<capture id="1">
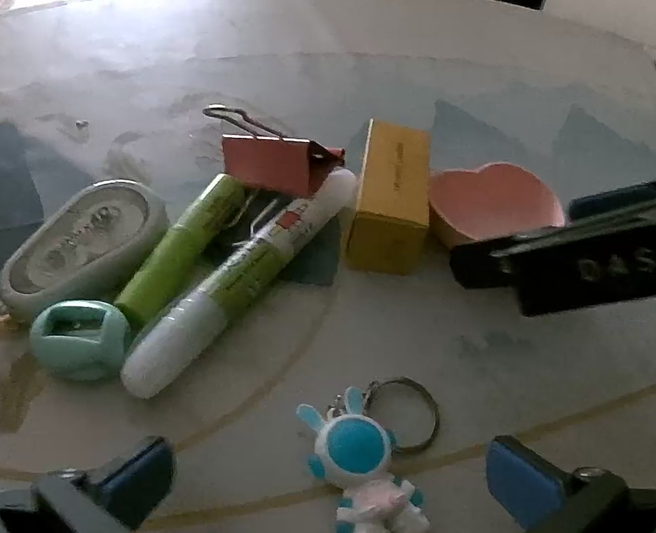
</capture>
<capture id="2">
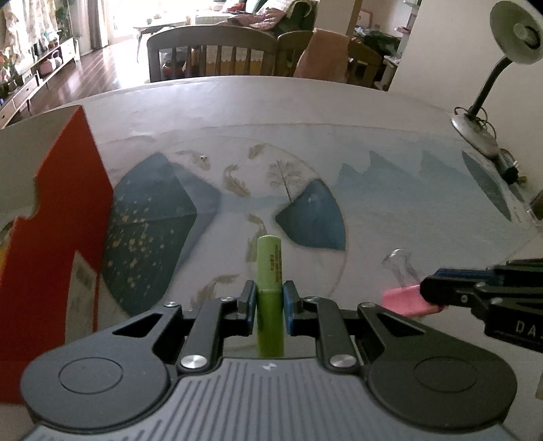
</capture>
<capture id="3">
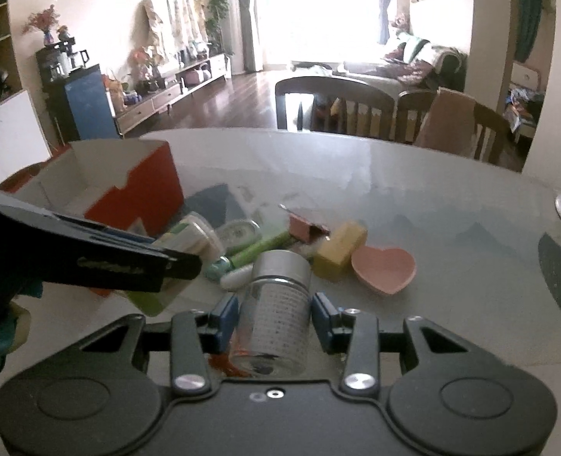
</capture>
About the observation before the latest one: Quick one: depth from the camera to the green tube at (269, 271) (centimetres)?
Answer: 15.6 cm
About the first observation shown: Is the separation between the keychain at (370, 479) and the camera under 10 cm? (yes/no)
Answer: no
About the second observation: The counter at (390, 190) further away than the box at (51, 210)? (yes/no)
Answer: yes
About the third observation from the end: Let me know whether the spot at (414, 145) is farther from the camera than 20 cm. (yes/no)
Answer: yes
